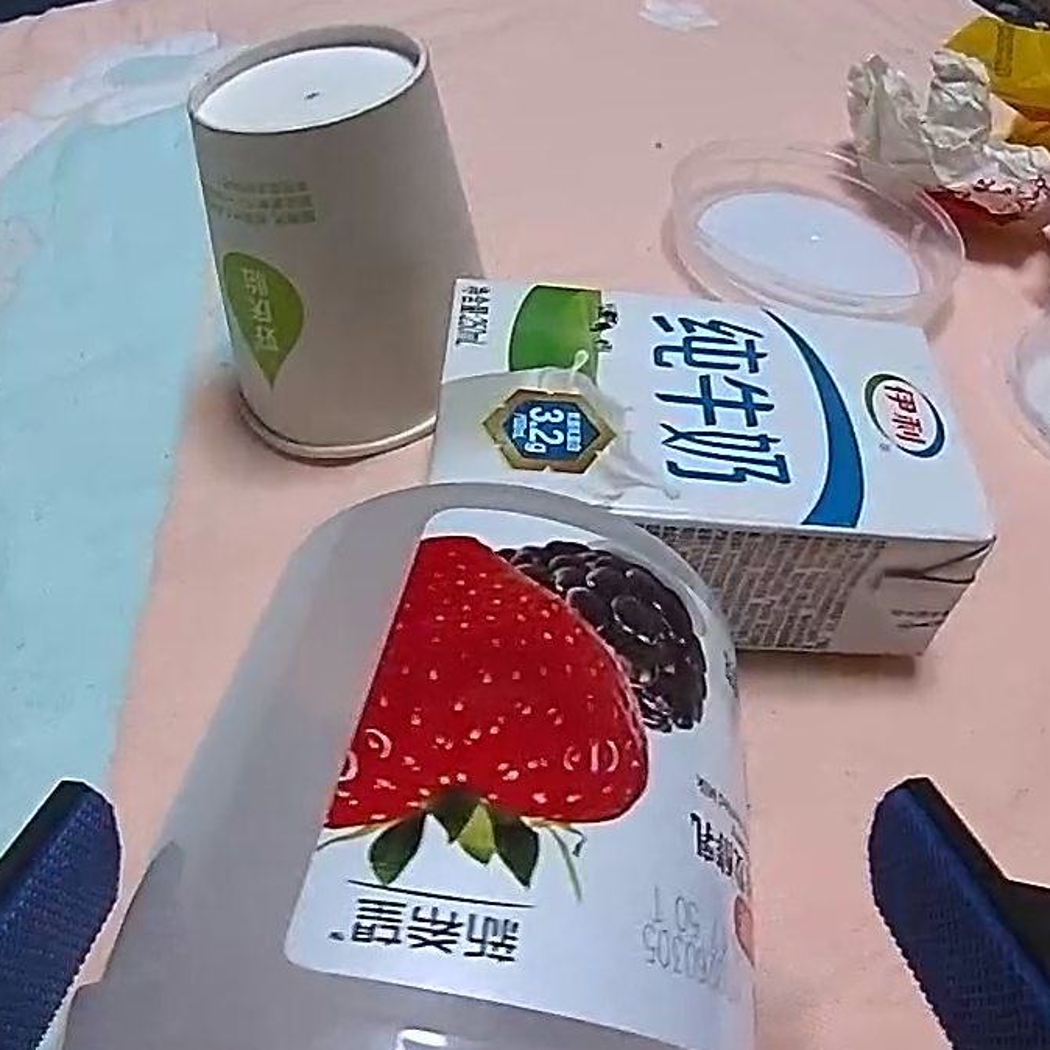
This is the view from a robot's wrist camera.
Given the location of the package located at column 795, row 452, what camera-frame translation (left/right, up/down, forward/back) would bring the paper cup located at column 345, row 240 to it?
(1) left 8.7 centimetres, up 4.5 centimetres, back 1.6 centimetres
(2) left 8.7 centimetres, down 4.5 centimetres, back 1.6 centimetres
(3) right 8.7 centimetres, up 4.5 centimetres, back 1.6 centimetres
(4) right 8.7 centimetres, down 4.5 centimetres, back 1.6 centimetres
4

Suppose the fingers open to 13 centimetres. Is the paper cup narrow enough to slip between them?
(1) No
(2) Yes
2

